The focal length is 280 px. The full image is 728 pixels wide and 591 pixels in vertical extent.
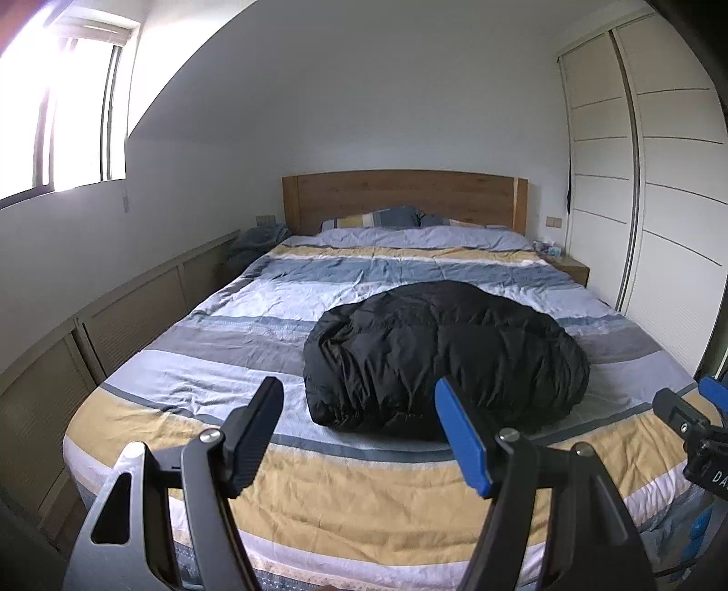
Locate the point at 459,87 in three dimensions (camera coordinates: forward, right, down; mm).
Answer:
(1539, 747, -1645)

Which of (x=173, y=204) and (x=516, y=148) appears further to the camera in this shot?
(x=516, y=148)

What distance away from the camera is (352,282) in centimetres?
110.7

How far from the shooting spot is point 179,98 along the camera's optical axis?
1.060 metres

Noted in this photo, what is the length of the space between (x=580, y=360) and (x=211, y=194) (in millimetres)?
2104

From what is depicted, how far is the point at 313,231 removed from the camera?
2.015 meters

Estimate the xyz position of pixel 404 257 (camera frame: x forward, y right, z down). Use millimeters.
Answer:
(1457, 233, -260)

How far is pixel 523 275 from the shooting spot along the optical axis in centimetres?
117.2

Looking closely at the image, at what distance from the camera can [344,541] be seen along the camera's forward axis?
28.1 cm

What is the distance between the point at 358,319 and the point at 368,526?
1.271ft

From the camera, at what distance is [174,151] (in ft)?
3.884

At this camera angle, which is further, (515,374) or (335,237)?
(335,237)

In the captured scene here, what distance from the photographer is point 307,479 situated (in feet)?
1.251

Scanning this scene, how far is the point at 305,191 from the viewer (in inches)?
75.32

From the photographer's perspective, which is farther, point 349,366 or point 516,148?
point 516,148

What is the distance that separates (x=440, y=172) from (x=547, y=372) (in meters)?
1.766

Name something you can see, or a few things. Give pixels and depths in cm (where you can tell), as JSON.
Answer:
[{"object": "black puffy jacket", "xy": [446, 355], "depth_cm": 43.8}, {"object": "window", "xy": [59, 114]}, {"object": "low cabinet", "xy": [114, 314]}, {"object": "nightstand", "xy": [569, 268]}, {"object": "striped bed cover", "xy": [319, 496], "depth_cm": 35.1}, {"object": "wooden headboard", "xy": [405, 196], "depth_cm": 187.4}]

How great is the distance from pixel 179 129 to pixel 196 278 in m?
0.978
